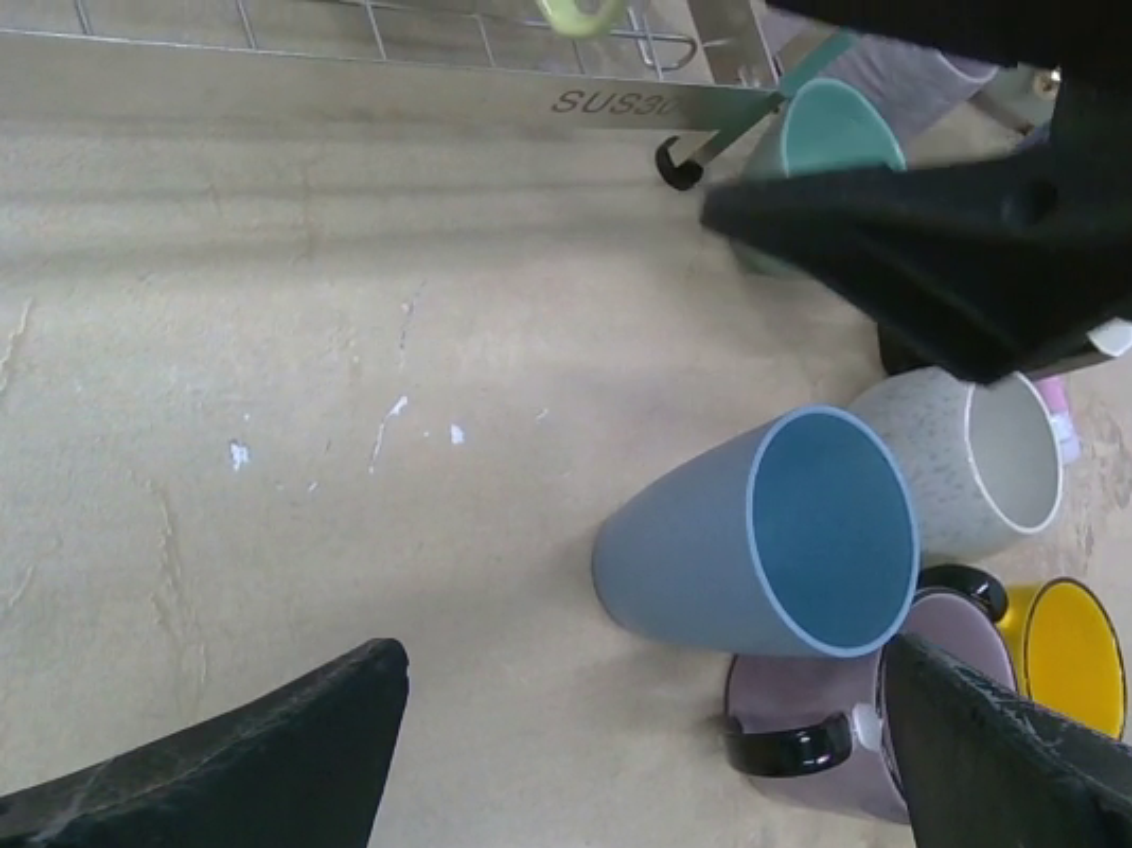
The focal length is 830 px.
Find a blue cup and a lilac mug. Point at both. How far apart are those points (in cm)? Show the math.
Blue cup: at (774, 545), depth ≈ 32.0 cm
Lilac mug: at (808, 732), depth ≈ 27.5 cm
Gap in the image plane ≈ 6.1 cm
Depth gap = 32.0 − 27.5 = 4.5 cm
Total distance = √(gap in the image plane² + depth gap²) = √(6.1² + 4.5²) = 7.6 cm
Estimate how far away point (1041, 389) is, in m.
0.54
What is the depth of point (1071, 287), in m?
0.16
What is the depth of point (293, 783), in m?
0.10
